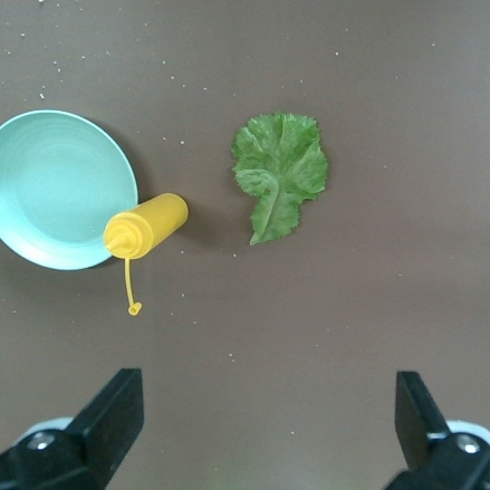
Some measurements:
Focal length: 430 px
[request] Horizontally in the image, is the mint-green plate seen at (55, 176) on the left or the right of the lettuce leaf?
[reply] left
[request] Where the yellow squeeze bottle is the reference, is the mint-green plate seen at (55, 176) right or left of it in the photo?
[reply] left
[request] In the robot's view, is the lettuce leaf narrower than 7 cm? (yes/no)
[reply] no
